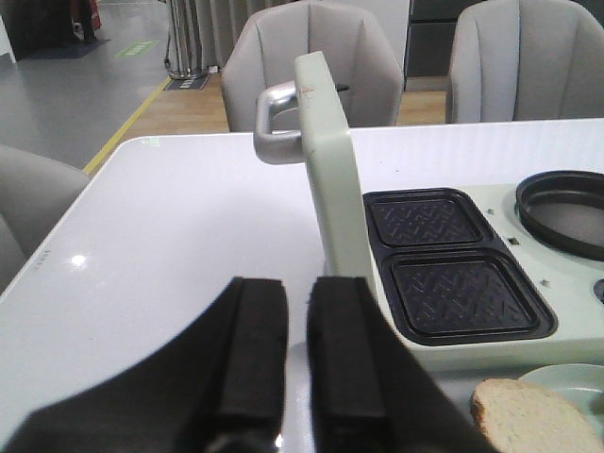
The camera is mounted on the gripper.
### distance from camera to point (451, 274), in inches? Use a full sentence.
Point (451, 274) has a depth from the camera of 17.8 inches.

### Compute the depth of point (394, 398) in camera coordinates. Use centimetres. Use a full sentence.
Point (394, 398) has a depth from the camera of 7.3 centimetres.

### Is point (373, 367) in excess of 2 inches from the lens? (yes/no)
Yes.

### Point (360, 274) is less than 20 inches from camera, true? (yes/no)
Yes.

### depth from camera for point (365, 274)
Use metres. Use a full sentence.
The z-distance from the camera to point (365, 274) is 0.325 metres.

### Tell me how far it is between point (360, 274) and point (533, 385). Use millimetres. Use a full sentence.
From point (360, 274) to point (533, 385) it is 186 millimetres.

